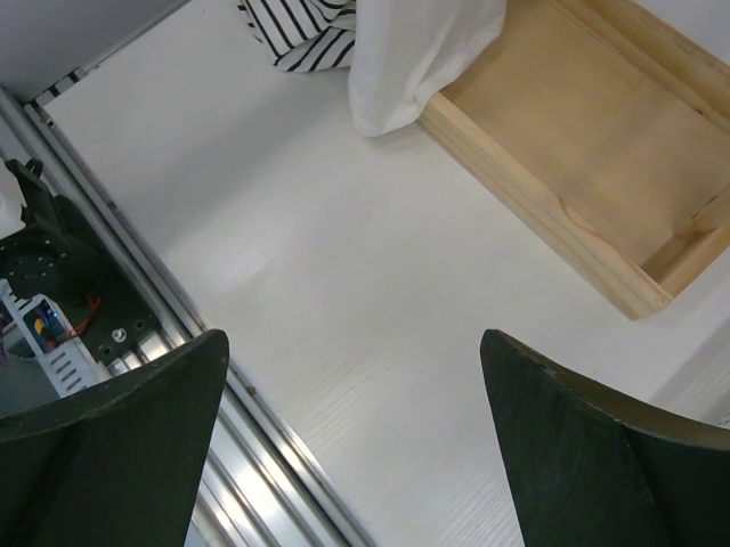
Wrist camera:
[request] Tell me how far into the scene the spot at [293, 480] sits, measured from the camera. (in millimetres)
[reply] About 405 mm
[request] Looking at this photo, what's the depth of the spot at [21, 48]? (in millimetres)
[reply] About 539 mm
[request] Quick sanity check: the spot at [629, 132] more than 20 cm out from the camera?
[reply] Yes
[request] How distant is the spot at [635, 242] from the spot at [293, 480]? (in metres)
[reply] About 0.40 m
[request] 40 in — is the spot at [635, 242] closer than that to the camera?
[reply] Yes
